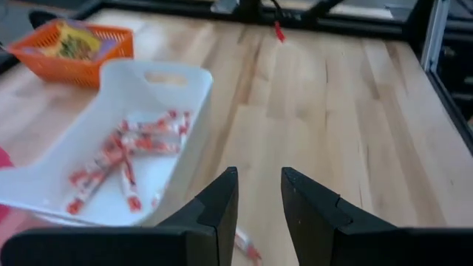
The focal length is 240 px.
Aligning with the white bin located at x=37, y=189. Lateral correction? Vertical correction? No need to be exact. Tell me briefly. I'd say 8 inches left and 3 inches down.
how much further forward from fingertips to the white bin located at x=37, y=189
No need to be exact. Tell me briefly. The white bin located at x=37, y=189: 4 inches.
